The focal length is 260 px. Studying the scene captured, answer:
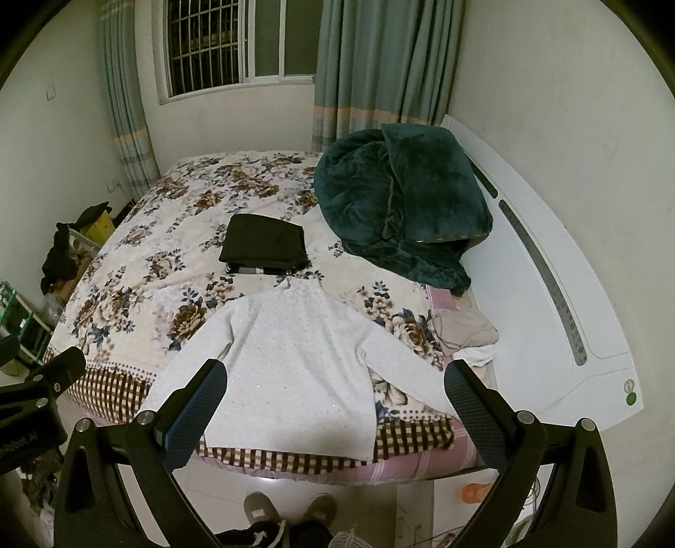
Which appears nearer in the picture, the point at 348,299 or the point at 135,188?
the point at 348,299

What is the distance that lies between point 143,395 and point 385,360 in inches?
31.26

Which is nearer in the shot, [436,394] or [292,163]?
[436,394]

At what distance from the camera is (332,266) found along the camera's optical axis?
1.021m

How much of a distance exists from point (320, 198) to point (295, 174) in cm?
40.7

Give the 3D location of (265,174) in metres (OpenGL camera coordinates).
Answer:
(-0.409, 0.692, -1.425)

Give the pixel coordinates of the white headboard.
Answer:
[561,304]

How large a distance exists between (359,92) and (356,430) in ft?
6.177

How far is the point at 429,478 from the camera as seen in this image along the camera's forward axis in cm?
62.7

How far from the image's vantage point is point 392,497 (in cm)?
87.7

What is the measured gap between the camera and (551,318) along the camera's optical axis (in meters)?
0.570

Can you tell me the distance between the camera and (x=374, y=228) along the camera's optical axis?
1039 millimetres

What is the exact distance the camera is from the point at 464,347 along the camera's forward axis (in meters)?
0.778

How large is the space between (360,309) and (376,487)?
825 mm

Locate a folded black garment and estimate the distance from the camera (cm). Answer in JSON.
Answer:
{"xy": [265, 247], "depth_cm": 95.3}

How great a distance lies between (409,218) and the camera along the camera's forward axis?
3.343ft

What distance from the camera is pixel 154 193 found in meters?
1.339

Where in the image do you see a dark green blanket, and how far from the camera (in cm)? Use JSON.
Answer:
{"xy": [401, 202], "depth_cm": 103.9}

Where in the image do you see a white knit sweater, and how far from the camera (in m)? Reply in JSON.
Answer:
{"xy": [295, 354], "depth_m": 0.770}

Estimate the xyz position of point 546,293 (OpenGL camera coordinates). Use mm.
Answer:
(655, -12, -605)

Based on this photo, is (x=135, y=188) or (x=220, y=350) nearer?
(x=220, y=350)
